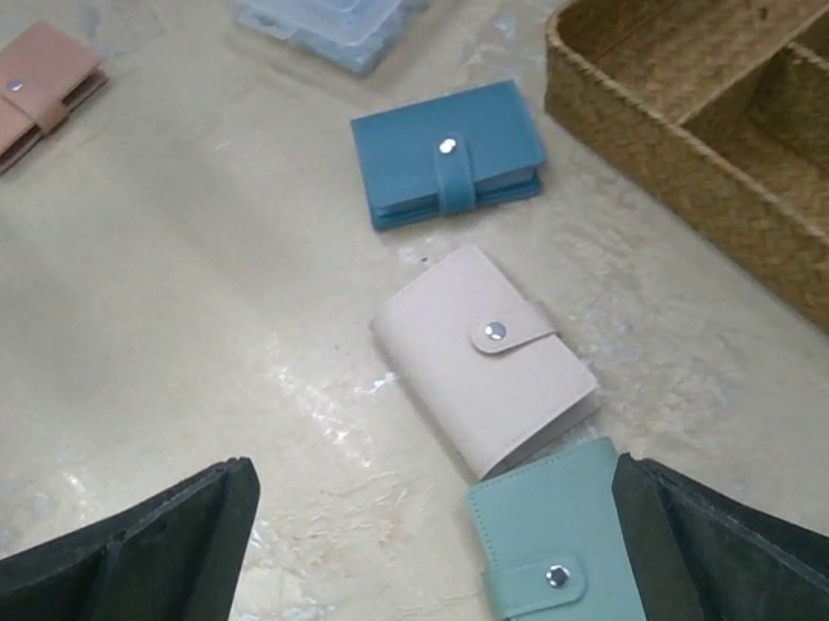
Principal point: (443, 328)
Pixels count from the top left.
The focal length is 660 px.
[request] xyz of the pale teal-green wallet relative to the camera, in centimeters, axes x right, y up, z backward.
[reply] (5.1, -11.0, -29.0)
